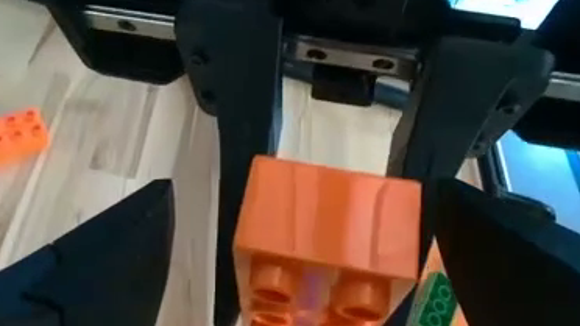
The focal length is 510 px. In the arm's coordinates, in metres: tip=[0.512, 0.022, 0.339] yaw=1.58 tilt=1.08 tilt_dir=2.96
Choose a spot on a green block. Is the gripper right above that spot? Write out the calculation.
Green block: at (434, 306)
Spot straight below the gripper: (311, 196)
Offset right in the image ≈ 0.270 m
Offset up in the image ≈ 0.105 m (as if seen from straight overhead; perspective puts the point's pixel below the landing spot)
Image right, in the arm's axes = (cos(yaw), sin(yaw)) = (cos(1.58), sin(1.58)) = (-0.009, 1.000)
Image up, in the arm's axes = (-sin(yaw), cos(yaw)) = (-1.000, -0.009)
Move = offset right × image right + offset up × image up = 0.270 × (-0.009, 1.000) + 0.105 × (-1.000, -0.009) = (-0.107, 0.269) m
Goal = tip + move = (0.512, 0.022) + (-0.107, 0.269) = (0.405, 0.291) m
Length of the move = √((-0.107)² + 0.269²) = 0.289 m
Lined up (within 0.02 m)? 0.289 ≥ 0.02, so no
